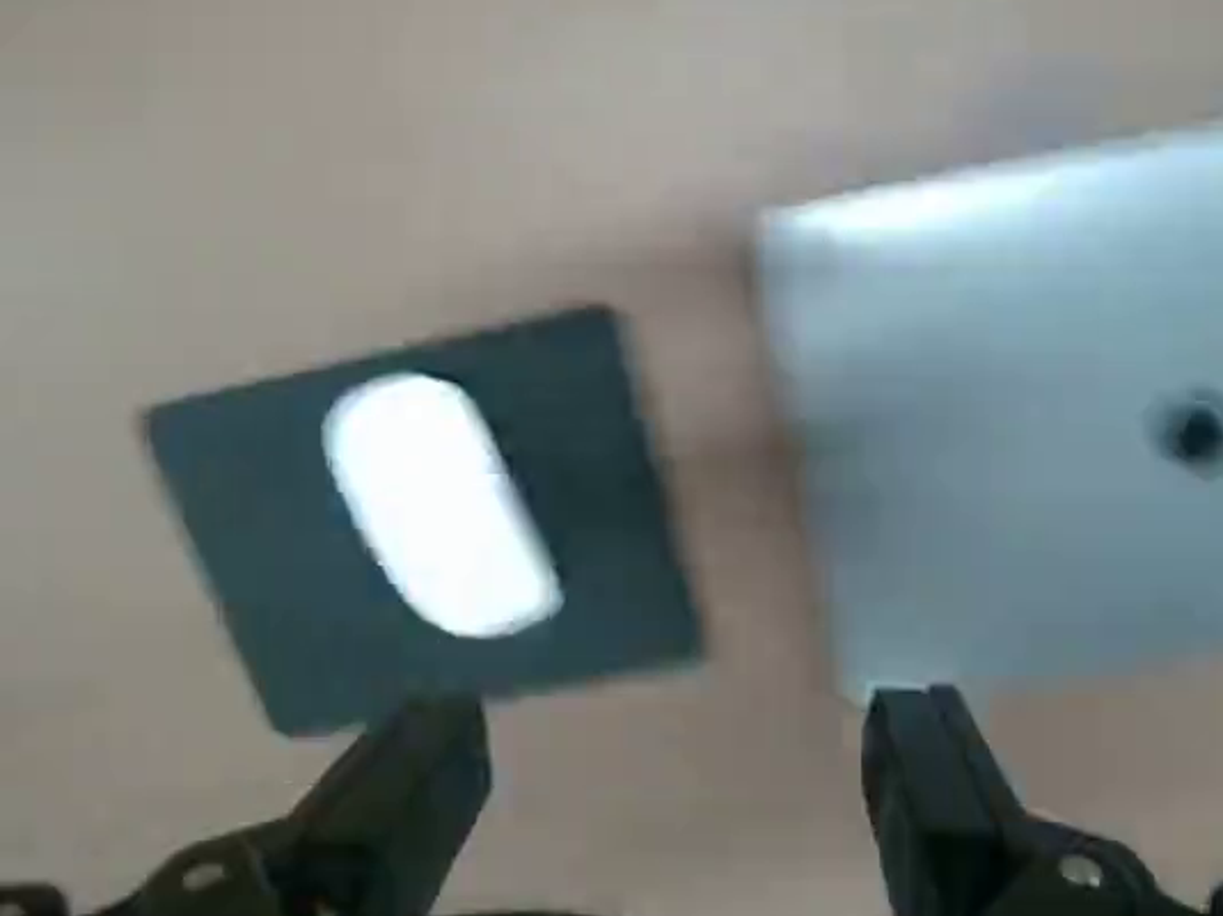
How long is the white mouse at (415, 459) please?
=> 11.9 centimetres.
